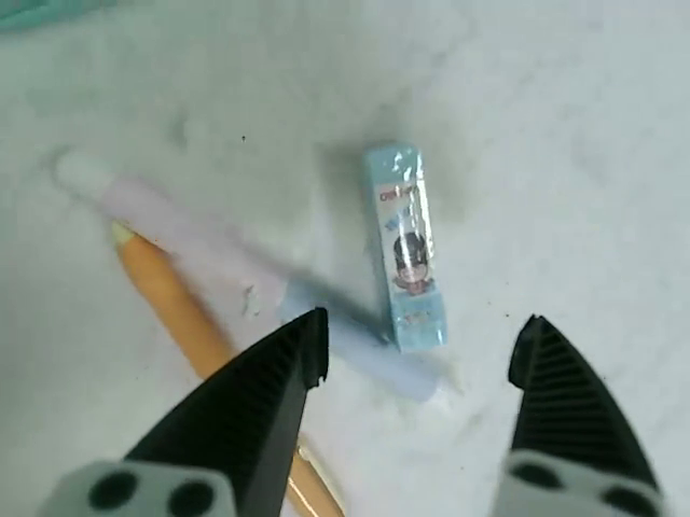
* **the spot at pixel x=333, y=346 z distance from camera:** 15.5 cm
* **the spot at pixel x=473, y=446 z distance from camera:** 16.7 cm
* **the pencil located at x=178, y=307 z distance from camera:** 14.6 cm
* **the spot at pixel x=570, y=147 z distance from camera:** 14.8 cm
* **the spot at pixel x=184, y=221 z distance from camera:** 14.1 cm
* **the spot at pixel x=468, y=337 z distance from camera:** 15.9 cm
